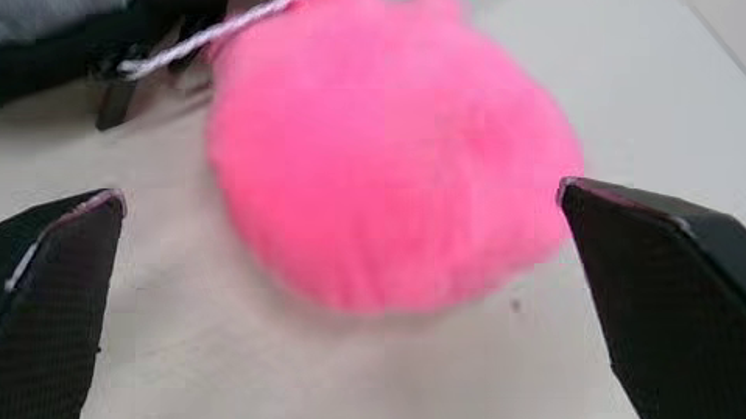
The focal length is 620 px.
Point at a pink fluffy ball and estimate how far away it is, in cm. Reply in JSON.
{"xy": [387, 172], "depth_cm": 13.0}
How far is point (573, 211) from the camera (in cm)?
9.9
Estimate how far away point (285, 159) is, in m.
0.134
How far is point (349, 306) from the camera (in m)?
0.140
